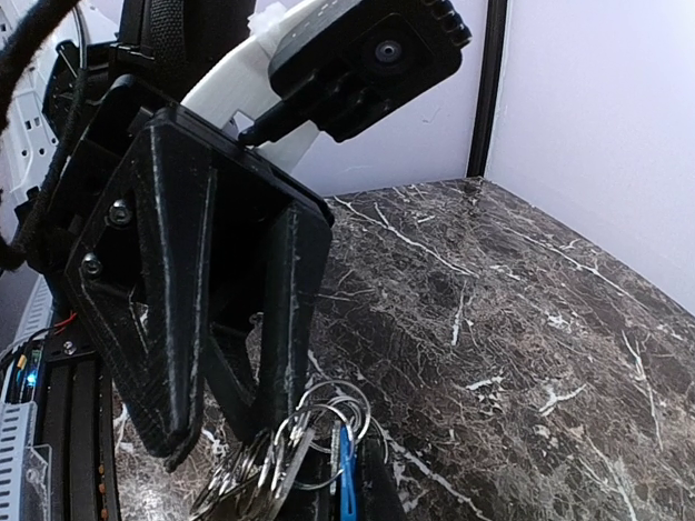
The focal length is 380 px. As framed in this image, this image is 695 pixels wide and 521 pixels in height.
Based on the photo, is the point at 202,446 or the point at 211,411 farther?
the point at 211,411

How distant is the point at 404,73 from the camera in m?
0.10

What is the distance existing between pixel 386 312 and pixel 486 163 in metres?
0.56

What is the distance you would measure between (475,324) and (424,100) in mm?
491

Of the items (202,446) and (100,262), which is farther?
(202,446)

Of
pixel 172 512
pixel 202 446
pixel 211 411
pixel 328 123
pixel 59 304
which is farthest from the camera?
pixel 59 304

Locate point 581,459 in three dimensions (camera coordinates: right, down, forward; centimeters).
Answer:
(19.3, 16.2, 24.3)

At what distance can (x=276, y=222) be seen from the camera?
0.12 meters

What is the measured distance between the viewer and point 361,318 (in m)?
0.39

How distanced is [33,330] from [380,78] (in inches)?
17.40

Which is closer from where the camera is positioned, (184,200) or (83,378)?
(184,200)

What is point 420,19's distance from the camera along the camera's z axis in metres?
0.09

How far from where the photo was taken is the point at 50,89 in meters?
0.17

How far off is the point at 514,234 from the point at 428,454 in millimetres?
405

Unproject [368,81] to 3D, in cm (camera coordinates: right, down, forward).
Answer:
(0.6, -5.3, 10.4)

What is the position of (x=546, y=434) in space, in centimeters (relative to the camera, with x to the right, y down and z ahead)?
(16.8, 14.6, 26.7)

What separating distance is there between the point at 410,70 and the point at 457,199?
593 millimetres

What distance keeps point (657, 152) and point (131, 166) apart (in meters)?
0.66

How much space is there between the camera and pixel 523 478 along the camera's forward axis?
236mm

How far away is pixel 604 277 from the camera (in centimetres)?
46.9

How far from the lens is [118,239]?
0.317ft

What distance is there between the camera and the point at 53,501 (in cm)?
18.2

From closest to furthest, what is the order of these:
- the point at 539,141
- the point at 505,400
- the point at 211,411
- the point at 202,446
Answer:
the point at 202,446
the point at 211,411
the point at 505,400
the point at 539,141
